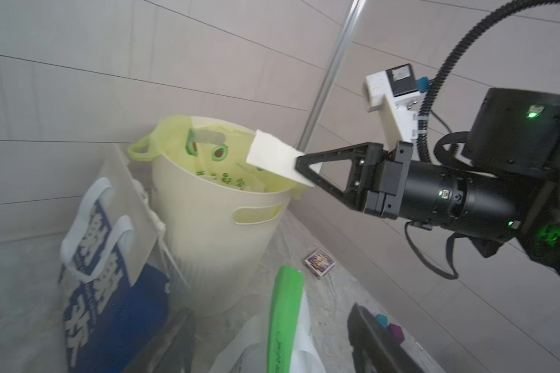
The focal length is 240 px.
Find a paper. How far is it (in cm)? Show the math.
Location: (272, 154)
Edges: (279, 175), (290, 146)
Span in the image = sqrt((290 - 279)**2 + (175 - 146)**2) = 31 px
Real span ~ 3.5 cm
Depth = focal length * real span / span in the image = 240 * 3.5 / 31 = 27.1 cm
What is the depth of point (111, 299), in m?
0.29
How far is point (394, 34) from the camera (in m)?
0.64
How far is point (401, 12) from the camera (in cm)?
61.9
